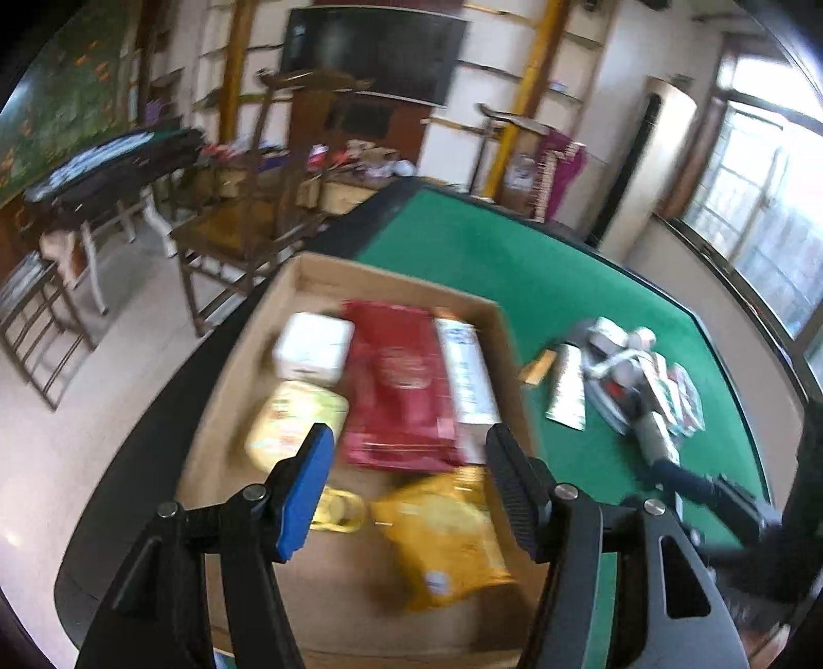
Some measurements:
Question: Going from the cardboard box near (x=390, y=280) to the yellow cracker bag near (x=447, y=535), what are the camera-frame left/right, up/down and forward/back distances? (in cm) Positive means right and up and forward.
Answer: (3.8, -16.1, -14.4)

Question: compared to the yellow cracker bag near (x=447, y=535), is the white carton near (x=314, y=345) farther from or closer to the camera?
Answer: farther

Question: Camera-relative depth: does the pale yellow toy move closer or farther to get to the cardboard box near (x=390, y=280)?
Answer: farther

